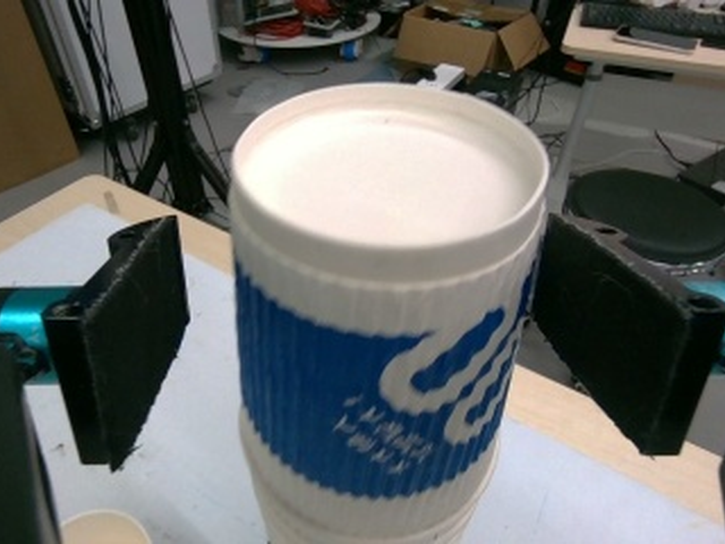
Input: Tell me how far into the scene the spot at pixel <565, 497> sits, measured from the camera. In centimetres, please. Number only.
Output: 40.8
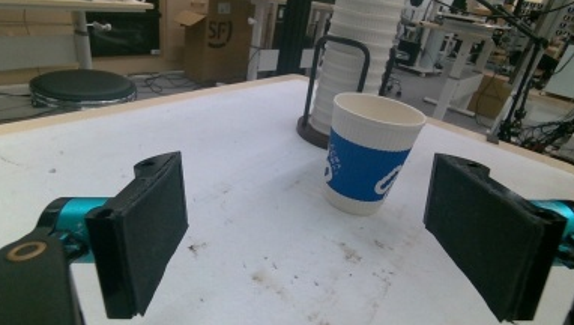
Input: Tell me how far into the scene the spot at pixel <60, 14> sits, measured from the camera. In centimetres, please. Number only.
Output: 184.3
